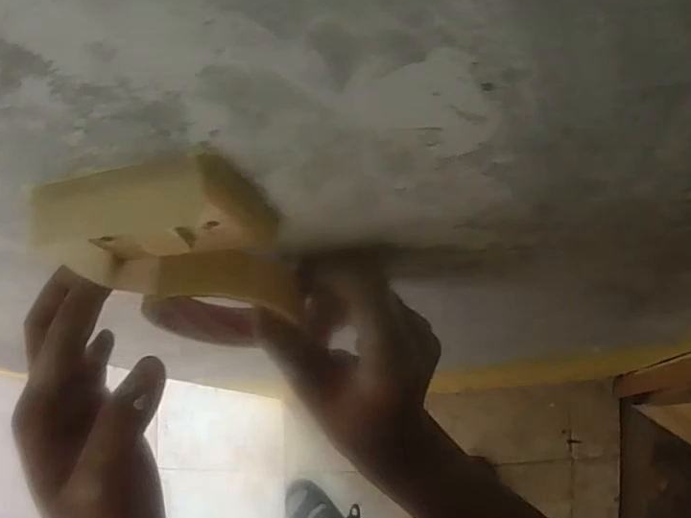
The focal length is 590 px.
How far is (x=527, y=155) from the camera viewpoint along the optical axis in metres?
0.206

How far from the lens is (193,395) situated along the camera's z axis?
1627 millimetres

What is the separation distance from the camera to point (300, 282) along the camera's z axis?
0.306 m

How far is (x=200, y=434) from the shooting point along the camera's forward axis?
1.604 m

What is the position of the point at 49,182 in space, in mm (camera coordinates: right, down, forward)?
(-106, -30, 194)

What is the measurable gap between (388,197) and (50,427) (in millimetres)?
182

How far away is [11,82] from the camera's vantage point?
0.438 feet

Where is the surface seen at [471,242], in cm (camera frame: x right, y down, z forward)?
(6.4, -0.9, 29.3)

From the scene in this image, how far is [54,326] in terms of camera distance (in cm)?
25.1

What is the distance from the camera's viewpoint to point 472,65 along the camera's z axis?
0.150 m

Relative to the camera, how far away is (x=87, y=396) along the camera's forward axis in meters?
0.261

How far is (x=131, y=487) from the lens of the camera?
0.238 metres

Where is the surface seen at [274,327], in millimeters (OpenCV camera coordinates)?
(-37, 35, 303)
